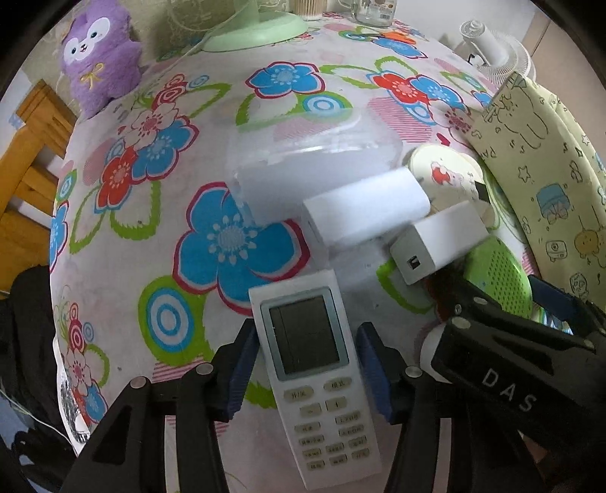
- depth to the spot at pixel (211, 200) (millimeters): 145
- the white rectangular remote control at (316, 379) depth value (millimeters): 98
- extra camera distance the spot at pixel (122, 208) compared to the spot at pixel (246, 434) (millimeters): 37
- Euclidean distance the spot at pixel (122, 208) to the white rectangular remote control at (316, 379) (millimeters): 194
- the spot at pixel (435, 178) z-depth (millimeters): 140
